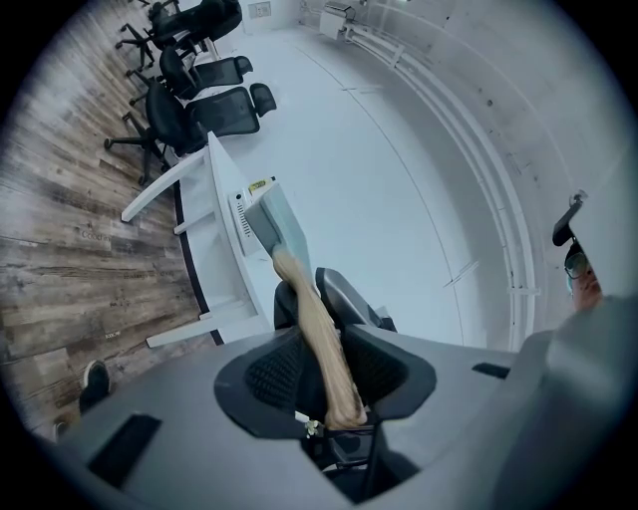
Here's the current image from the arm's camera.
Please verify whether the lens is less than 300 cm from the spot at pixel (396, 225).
Yes.
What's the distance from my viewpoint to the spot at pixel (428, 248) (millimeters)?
Depth: 1209 mm.
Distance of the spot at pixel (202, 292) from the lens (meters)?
1.042 m.
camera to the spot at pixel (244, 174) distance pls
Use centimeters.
The camera is 116.3 cm from the spot at pixel (244, 174).
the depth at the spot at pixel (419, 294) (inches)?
I'd say 45.7 in.
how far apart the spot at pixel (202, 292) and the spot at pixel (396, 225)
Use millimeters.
Roughly 1718 mm in a straight line.
